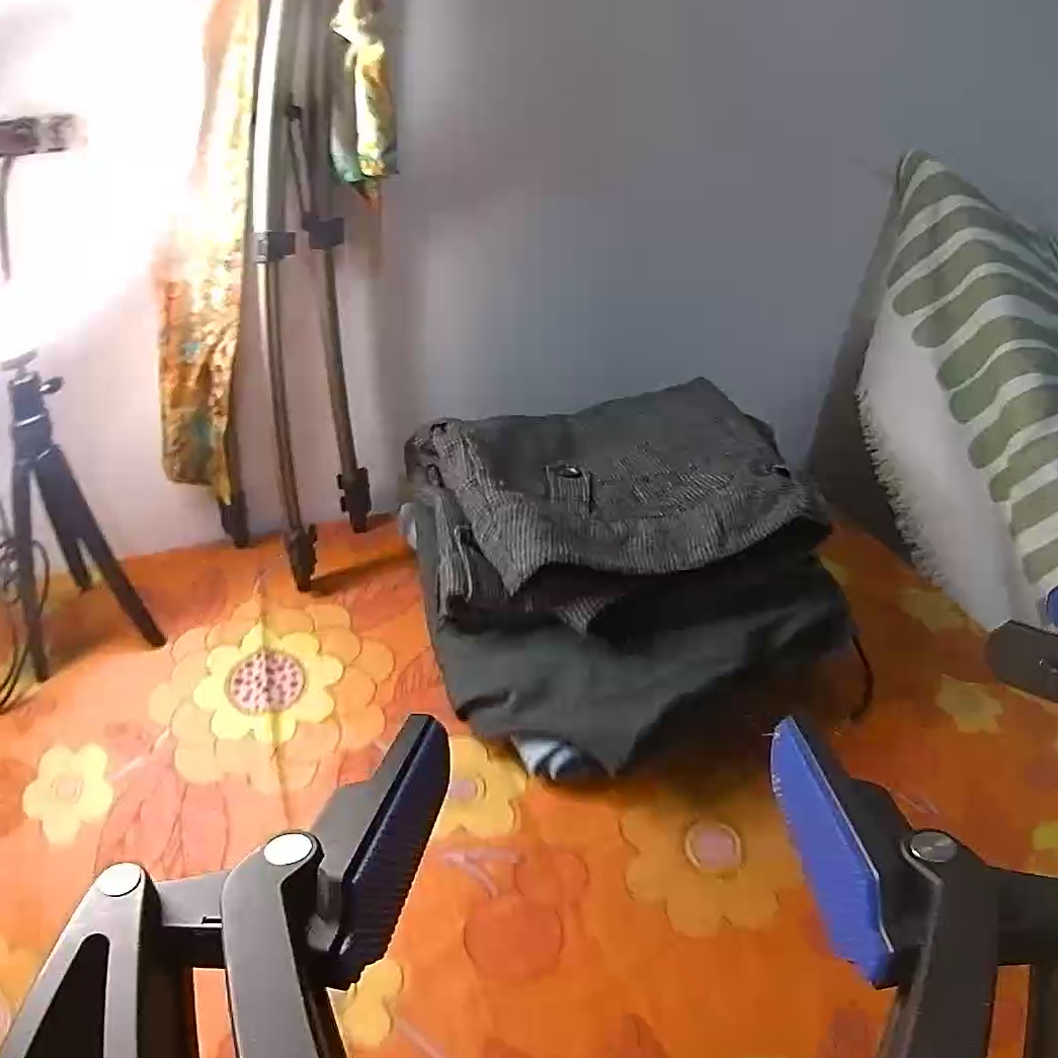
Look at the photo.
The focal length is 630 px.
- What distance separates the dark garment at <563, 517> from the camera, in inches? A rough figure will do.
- About 14 inches from the camera.
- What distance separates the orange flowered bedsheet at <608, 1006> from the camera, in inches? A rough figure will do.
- About 9 inches from the camera.
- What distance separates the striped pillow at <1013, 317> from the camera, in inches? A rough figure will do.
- About 20 inches from the camera.
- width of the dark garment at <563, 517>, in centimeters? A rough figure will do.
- Close to 23 centimeters.
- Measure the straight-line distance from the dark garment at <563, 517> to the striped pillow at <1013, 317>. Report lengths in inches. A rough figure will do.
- 20 inches or so.
